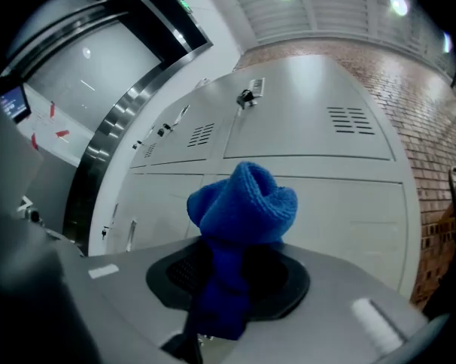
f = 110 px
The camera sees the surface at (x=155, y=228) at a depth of 0.207 meters.
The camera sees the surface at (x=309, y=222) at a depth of 0.100 meters.
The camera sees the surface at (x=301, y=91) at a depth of 0.169 meters.
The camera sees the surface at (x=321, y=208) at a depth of 0.098 meters.
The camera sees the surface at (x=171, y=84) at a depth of 0.700 meters.
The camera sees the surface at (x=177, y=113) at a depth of 0.432 meters.
